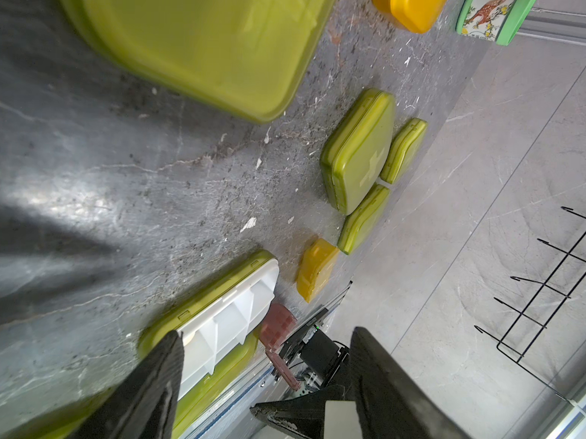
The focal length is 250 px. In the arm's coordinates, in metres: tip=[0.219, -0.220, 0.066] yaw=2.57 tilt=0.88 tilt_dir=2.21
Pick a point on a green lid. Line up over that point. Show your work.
Green lid: pixel (361, 221)
Spot straight below the gripper: (183, 262)
Gap right in the picture: about 0.213 m
Gap up in the picture: about -0.127 m (measured in the arm's xy plane; from this camera angle, the point appears above the landing spot)
Picture right, in the arm's axes = (cos(yaw), sin(yaw)) = (cos(2.57), sin(2.57)) = (-0.841, 0.541)
Picture up, in the arm's axes = (-sin(yaw), cos(yaw)) = (-0.541, -0.841)
Move = gap right * picture right + gap up * picture up = 0.213 * (-0.841, 0.541) + (-0.127) * (-0.541, -0.841) = (-0.110, 0.222) m
Goal = tip + move = (0.219, -0.220) + (-0.110, 0.222) = (0.109, 0.002) m
Length of the move = sqrt((-0.110)^2 + 0.222^2) = 0.248 m
Already lined up (within 0.02 m)? 0.248 >= 0.02, so no
